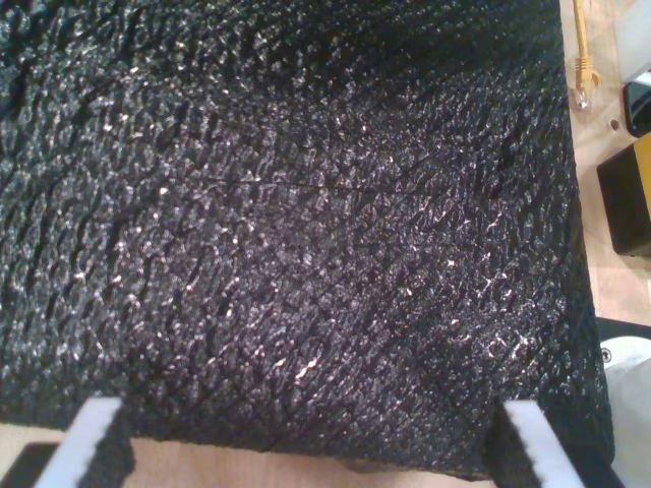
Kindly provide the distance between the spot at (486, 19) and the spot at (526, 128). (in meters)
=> A straight line from the spot at (486, 19) to the spot at (526, 128) would be 0.071 meters long.
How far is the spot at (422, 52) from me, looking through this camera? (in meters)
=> The camera sees the spot at (422, 52) at a depth of 0.321 meters.
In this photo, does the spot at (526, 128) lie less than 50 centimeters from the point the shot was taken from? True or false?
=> true
